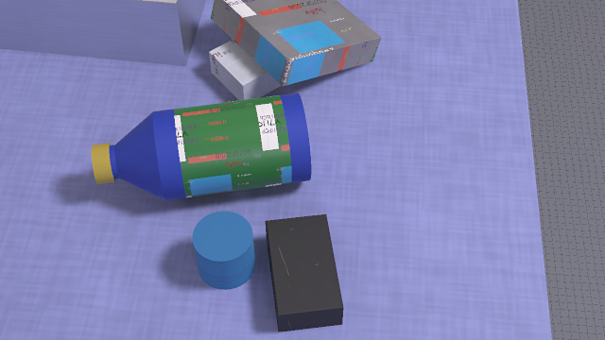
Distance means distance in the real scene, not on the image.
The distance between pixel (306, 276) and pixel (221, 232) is 6.8 cm.
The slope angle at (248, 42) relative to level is 72°.
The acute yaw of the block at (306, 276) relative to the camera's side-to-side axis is 82°.
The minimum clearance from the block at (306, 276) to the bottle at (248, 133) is 3.3 cm.
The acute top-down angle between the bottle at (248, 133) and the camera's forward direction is 80°.
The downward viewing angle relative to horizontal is 52°.
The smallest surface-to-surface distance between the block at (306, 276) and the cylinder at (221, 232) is 1.0 cm.
